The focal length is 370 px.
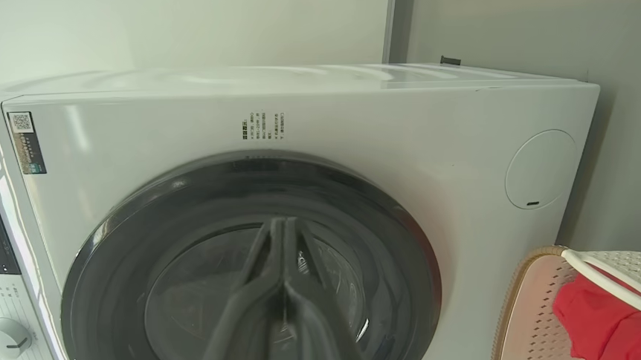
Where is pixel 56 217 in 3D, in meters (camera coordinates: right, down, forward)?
(-0.302, 0.042, 0.399)

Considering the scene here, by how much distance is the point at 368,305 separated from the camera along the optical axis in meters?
0.505

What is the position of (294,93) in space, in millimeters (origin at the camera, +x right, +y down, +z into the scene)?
(-30, -94, 417)

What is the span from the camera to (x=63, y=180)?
0.389m

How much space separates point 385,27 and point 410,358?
83.6 centimetres

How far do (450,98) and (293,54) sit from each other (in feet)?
2.115

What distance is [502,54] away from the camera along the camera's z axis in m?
0.705

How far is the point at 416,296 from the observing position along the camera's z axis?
1.575 feet

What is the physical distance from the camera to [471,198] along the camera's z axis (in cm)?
49.2

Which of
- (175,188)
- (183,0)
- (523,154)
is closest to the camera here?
(175,188)

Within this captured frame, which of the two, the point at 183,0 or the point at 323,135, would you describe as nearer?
the point at 323,135

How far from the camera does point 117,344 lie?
442 mm

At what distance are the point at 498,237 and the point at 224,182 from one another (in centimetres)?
37.9

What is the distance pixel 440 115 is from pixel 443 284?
24.0cm

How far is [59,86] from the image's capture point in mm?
468

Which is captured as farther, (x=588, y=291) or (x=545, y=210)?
(x=545, y=210)

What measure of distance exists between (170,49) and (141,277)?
2.358 ft

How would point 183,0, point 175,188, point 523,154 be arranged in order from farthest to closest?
point 183,0 → point 523,154 → point 175,188

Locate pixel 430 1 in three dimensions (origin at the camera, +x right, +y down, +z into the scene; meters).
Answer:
(0.264, -0.432, 0.954)

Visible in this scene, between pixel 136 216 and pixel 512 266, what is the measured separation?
50.7cm

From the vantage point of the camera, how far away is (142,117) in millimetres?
389

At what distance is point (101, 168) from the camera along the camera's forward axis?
0.393 m
